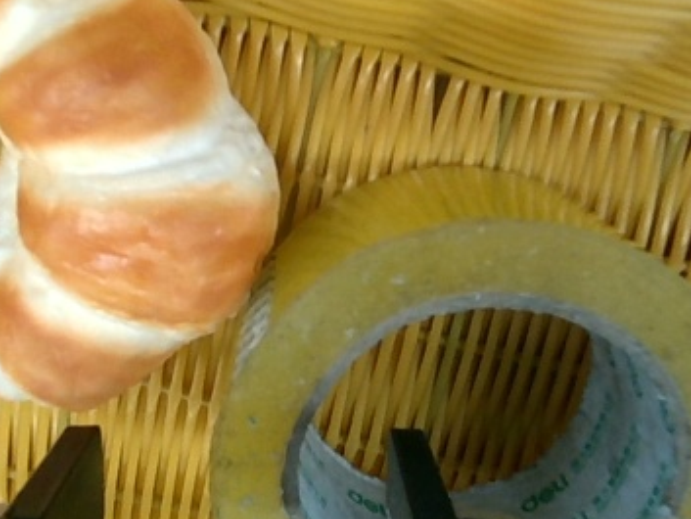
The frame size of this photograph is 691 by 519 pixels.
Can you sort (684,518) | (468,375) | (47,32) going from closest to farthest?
(47,32) < (684,518) < (468,375)

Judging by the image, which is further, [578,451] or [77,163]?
[578,451]

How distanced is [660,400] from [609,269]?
0.037 metres

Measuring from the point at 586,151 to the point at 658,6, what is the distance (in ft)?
0.182

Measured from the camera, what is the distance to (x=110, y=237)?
140 mm

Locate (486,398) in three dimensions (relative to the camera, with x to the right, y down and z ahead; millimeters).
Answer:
(38, 37, 213)

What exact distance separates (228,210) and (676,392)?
0.316 feet

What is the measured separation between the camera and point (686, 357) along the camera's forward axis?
0.506 feet

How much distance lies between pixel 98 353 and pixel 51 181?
0.037 meters

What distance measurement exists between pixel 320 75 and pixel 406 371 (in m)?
0.082

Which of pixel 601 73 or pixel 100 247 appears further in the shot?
pixel 601 73

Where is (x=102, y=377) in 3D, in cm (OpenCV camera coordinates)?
(-5.2, 2.5, 16.0)

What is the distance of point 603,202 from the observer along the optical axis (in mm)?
194

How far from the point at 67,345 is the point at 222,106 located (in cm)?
5.8

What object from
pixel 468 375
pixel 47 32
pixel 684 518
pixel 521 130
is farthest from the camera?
pixel 468 375

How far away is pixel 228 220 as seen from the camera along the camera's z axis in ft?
0.481

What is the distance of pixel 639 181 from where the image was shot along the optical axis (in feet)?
0.634

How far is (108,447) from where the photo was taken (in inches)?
8.25

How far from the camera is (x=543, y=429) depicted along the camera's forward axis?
215mm

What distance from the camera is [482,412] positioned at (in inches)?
8.41

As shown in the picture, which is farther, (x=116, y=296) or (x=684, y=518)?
(x=684, y=518)

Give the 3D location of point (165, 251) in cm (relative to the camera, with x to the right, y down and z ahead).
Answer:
(-3.4, -0.2, 14.3)

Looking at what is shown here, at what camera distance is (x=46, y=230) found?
0.466ft
